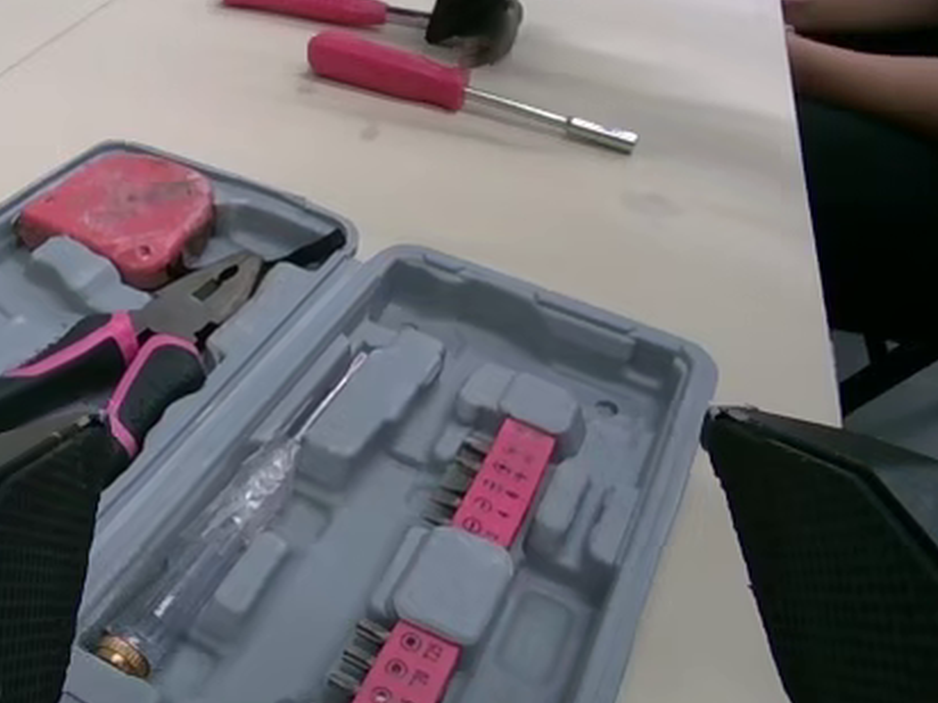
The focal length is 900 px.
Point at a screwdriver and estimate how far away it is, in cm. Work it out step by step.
Location: (360, 62)
Opposite edges: (308, 47), (636, 140)
Apparent size = sqrt((636 - 308)**2 + (140 - 47)**2) = 341 px
Physical size ~ 17.0 cm
Depth = focal length * physical size / apparent size = 900 * 17.0 / 341 = 44.9 cm
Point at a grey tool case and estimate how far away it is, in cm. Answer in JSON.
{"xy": [476, 346], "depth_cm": 30.3}
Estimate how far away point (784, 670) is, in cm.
8.7
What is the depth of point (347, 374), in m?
0.277
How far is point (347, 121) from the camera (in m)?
0.431
